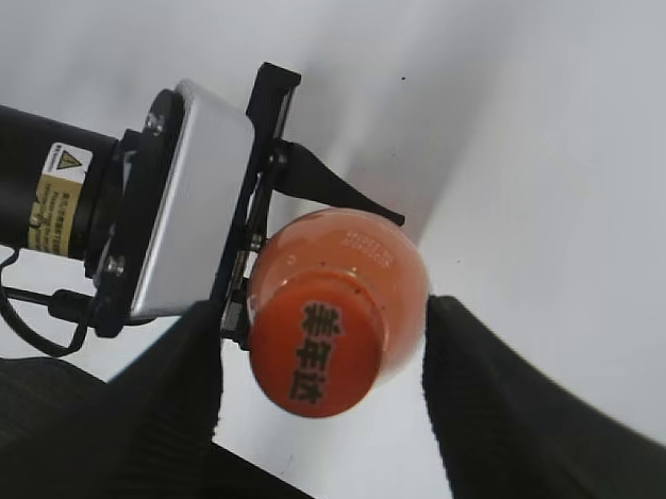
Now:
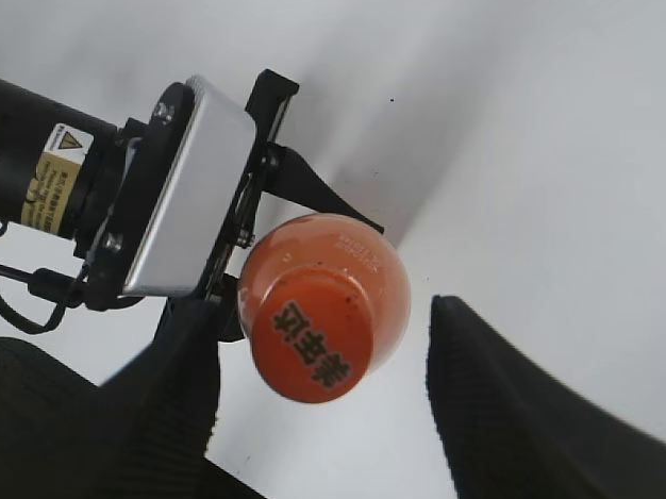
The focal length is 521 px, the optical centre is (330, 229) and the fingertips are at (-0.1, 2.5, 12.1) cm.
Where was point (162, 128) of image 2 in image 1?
[154, 139]
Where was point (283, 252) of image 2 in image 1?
[287, 254]
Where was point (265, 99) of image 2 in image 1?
[266, 95]
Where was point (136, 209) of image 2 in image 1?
[135, 229]
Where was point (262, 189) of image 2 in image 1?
[272, 189]
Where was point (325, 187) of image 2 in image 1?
[337, 180]
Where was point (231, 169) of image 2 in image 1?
[232, 175]
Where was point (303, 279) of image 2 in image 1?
[307, 282]
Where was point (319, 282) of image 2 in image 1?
[324, 284]
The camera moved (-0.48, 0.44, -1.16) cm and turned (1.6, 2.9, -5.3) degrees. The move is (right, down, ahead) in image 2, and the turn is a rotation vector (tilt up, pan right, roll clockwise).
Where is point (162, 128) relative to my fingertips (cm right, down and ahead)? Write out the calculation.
Match in image 1: (154, 139)
Lens distortion: small
Without the rotation = (154, 139) rotated by (-1.6, -2.9, 5.3) degrees = (134, 135)
Shift in x = 134 - 162 = -28 px
Pixels from centre = 134 - 330 = -196 px
Depth = (focal length * move right - pixels from centre * move ahead) / shift = (521 * (-0.48) - (-196) * (-1.16)) / (-28) = (-250.08 - 227.36) / (-28) = -477.44 / (-28) = 17.1 cm
Right of the camera = (x - centre x) * depth / focal length = (162 - 330) * 17.1 / 521 = -5.5 cm
Down from the camera = (y - centre y) * depth / focal length = (128 - 229) * 17.1 / 521 = -3.3 cm
Offset = (right, down, depth) - fingertips = (-5.5, -3.3, 17.1) - (-0.1, 2.5, 12.1) = (-5.4, -5.8, 5.0) cm
If I closed now, would that point be between the fingertips? no
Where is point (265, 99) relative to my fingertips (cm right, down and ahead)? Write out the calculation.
Match in image 1: (266, 95)
Lens distortion: small
Without the rotation = (266, 95) rotated by (-1.6, -2.9, 5.3) degrees = (252, 103)
Shift in x = 252 - 265 = -13 px
Pixels from centre = 252 - 330 = -78 px
Depth = (focal length * move right - pixels from centre * move ahead) / shift = (521 * (-0.48) - (-78) * (-1.16)) / (-13) = (-250.08 - 90.48) / (-13) = -340.56 / (-13) = 26.2 cm
Right of the camera = (x - centre x) * depth / focal length = (265 - 330) * 26.2 / 521 = -3.3 cm
Down from the camera = (y - centre y) * depth / focal length = (99 - 229) * 26.2 / 521 = -6.5 cm
Offset = (right, down, depth) - fingertips = (-3.3, -6.5, 26.2) - (-0.1, 2.5, 12.1) = (-3.2, -9.0, 14.1) cm
If I closed now, would that point be between the fingertips? no
